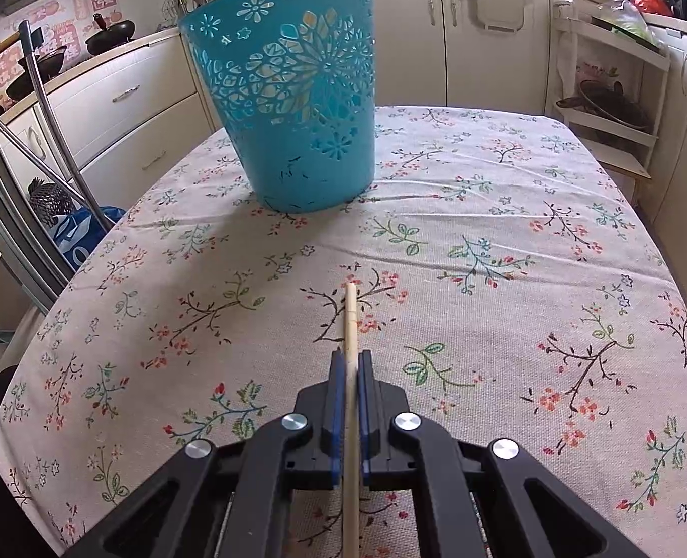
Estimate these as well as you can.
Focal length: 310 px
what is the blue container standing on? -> the table with the floral cloth
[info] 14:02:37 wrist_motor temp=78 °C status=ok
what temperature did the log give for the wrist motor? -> 78 °C
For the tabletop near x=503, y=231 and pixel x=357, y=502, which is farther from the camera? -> The tabletop near x=503, y=231.
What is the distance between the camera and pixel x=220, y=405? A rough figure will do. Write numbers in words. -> Five inches.
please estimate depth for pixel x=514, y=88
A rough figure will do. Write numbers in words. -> Thirty-two inches.
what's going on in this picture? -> a black gripper holds a thin wooden stick over a table with a floral cloth, with a blue perforated container on it and kitchen cabinets behind.
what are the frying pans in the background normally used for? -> they're used for frying food on a stove.
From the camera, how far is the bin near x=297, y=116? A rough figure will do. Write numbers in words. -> Six inches.
